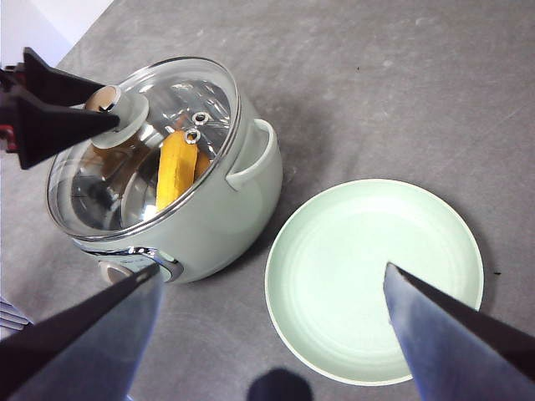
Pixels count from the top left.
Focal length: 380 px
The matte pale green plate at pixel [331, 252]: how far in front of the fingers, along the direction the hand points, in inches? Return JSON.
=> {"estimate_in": 9.3}
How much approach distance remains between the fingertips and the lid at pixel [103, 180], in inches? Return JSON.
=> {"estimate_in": 12.3}
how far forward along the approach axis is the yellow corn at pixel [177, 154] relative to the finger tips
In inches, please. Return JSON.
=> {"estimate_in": 13.0}
